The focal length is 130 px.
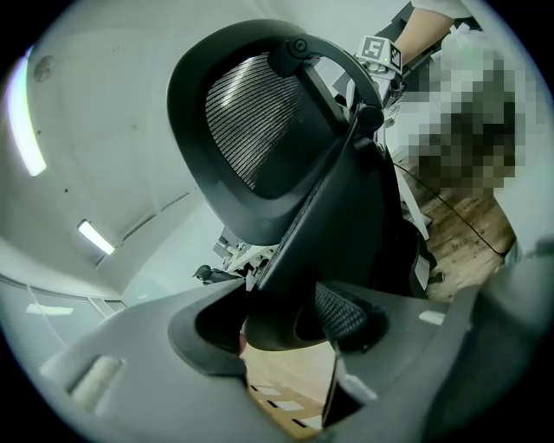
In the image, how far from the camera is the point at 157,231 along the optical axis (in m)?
2.620

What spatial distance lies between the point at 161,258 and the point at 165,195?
162.9cm

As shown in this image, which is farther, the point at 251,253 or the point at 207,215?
the point at 207,215

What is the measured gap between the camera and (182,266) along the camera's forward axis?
2582 mm

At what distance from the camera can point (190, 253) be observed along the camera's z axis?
2.828 m

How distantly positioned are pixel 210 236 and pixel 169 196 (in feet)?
5.425

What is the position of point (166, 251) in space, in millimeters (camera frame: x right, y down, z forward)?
(-2683, 782, 2528)

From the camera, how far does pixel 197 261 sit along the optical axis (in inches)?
111.42

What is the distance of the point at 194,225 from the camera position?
325.6 cm

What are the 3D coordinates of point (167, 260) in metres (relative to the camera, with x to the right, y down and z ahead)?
(-2.598, 0.987, 2.443)

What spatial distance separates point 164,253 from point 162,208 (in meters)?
1.327

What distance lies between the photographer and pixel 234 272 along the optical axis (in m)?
1.904

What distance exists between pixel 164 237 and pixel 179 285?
126.2 cm

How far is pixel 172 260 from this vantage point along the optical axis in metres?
2.522

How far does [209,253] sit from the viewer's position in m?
3.085

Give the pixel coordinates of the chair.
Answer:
(259,130)
